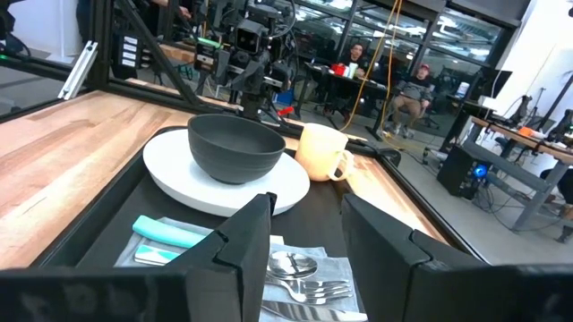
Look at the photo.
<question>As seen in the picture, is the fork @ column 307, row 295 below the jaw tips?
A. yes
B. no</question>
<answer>A. yes</answer>
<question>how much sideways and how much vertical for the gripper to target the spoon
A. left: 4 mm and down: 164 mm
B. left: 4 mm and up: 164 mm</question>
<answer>A. left: 4 mm and down: 164 mm</answer>
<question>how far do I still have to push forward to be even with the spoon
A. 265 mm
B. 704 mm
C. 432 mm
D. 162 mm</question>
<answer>D. 162 mm</answer>
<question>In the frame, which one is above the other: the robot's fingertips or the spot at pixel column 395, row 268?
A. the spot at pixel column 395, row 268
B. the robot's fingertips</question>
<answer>B. the robot's fingertips</answer>
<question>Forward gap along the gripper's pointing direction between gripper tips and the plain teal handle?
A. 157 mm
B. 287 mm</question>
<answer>A. 157 mm</answer>
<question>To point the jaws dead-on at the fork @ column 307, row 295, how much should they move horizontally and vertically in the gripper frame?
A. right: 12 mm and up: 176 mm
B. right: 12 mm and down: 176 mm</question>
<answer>B. right: 12 mm and down: 176 mm</answer>
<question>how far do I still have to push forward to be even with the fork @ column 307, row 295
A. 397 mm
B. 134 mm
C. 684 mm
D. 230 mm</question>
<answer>B. 134 mm</answer>
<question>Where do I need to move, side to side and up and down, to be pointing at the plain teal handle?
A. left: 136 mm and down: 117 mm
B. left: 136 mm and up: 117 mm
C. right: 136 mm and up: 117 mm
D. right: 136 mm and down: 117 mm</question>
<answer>A. left: 136 mm and down: 117 mm</answer>
